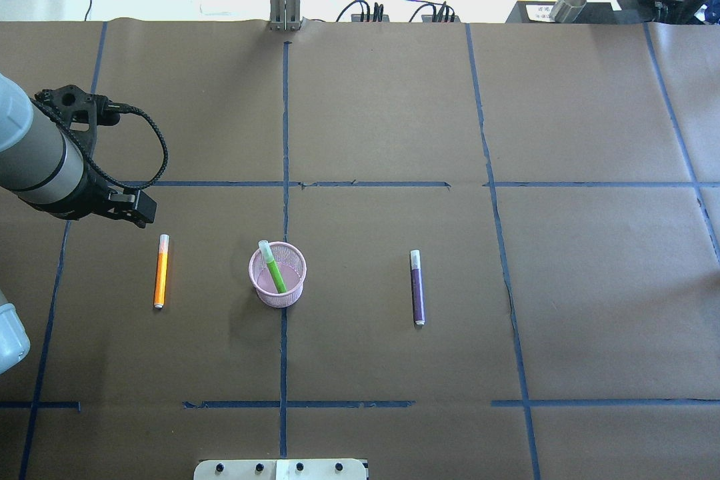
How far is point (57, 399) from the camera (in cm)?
75.7
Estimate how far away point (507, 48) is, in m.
1.019
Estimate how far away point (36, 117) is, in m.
0.387
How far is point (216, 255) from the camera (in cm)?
84.8
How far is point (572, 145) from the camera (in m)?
0.933
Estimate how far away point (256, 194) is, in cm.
89.0
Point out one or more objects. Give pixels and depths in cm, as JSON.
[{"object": "orange highlighter pen", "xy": [159, 297], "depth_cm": 80.9}, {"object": "purple highlighter pen", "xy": [415, 259], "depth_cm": 83.9}, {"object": "aluminium frame post", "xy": [285, 15], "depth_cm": 99.3}, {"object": "steel cup", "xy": [563, 11], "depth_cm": 107.6}]
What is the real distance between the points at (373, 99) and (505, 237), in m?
0.381
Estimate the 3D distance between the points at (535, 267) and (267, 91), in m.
0.624
